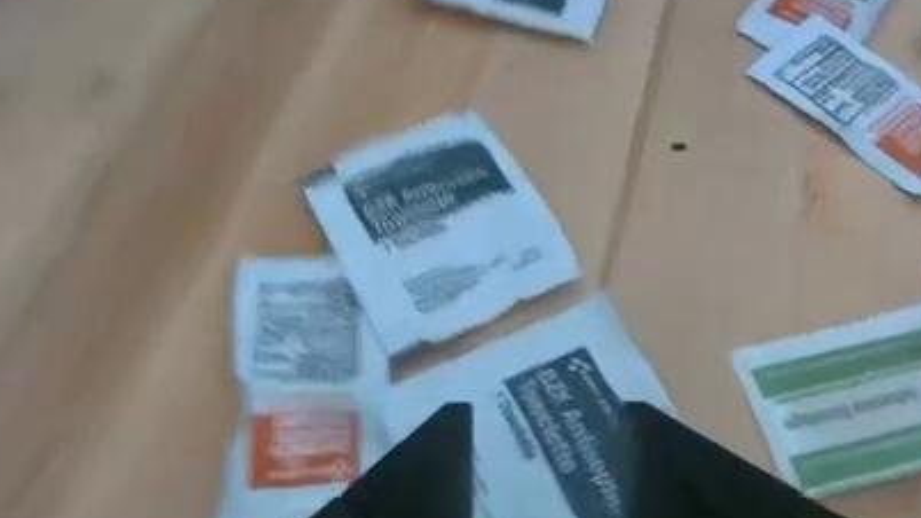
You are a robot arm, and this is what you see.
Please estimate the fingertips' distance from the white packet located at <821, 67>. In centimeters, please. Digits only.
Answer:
15.3
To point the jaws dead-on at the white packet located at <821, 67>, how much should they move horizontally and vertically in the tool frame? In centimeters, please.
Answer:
right: 8.3; up: 4.9
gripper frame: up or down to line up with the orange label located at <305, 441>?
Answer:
down
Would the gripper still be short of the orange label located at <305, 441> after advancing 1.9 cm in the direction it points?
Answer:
Yes.
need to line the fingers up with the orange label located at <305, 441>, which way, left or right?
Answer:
left
